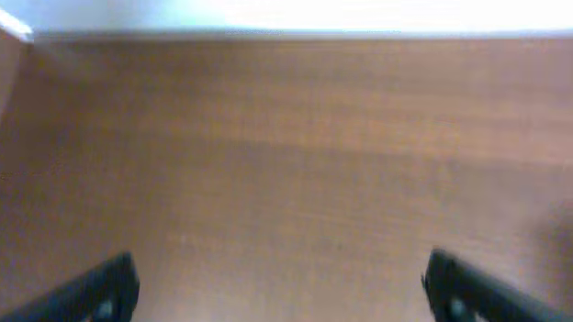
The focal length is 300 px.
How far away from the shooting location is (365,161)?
1.084 feet

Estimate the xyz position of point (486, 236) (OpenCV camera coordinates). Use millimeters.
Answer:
(193, 73, 287)

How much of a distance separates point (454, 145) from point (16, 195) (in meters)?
0.577

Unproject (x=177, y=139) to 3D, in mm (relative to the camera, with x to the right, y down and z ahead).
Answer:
(-142, -28, 388)

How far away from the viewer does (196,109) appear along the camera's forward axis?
0.394m

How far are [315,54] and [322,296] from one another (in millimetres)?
284

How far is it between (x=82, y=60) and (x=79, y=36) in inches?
1.87

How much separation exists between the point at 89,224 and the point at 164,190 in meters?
0.114

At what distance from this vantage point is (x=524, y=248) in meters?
0.278

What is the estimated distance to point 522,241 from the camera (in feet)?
0.917

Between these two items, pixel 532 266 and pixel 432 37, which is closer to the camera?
pixel 532 266

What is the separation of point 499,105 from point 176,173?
1.238 feet

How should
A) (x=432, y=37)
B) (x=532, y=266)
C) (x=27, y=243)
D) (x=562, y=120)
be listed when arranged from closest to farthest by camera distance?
(x=532, y=266) < (x=562, y=120) < (x=432, y=37) < (x=27, y=243)

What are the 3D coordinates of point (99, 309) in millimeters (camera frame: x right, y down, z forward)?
(-48, 38, 76)

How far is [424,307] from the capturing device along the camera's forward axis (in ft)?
0.926

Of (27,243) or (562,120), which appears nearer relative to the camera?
(562,120)

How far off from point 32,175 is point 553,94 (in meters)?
0.660

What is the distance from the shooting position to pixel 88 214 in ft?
1.269

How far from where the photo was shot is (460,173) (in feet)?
1.006

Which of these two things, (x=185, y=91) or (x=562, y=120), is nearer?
(x=562, y=120)

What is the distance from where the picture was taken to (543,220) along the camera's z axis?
0.280 metres

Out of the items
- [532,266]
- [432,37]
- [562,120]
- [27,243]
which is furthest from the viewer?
[27,243]

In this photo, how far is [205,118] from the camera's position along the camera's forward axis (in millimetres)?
388
